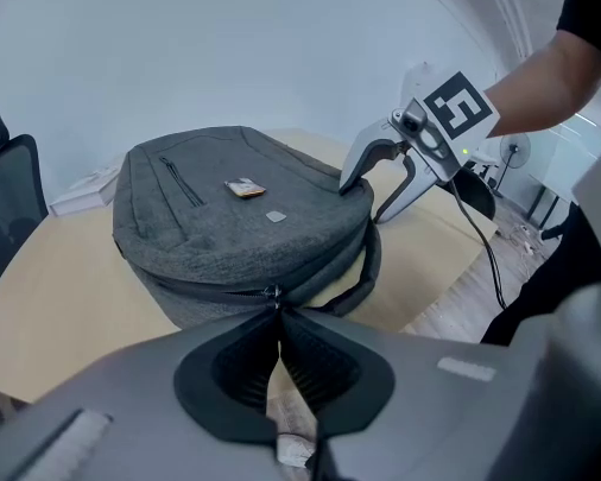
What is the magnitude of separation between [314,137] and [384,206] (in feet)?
2.155

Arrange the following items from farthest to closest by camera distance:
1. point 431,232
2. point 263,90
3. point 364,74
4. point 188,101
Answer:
point 364,74, point 263,90, point 188,101, point 431,232

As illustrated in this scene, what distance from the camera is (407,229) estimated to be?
9.83 inches

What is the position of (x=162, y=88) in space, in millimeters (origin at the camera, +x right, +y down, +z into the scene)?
(-598, -676, 489)

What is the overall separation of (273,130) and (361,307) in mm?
928

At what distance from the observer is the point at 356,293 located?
16.5 cm

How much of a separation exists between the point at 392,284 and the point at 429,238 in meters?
0.117

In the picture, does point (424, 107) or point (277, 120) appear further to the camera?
point (277, 120)

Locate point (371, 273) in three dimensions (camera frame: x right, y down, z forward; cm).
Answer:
(7.2, 3.4, 18.0)

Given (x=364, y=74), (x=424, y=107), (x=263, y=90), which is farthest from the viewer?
(x=364, y=74)

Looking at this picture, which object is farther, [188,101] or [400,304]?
[188,101]

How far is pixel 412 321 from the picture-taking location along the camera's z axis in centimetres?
15.9

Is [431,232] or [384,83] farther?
[384,83]

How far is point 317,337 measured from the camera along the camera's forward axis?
0.075m

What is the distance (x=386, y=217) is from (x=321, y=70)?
101.2cm

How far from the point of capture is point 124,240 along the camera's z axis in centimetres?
12.4

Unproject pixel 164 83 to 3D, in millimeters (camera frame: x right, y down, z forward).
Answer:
(-583, -694, 481)

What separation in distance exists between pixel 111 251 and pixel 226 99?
0.857 m

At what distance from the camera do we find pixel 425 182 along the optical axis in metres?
0.186

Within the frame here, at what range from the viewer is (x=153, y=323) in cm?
12.3

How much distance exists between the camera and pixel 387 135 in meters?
0.195

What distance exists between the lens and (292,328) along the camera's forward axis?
3.61 inches

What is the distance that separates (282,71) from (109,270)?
1031 millimetres
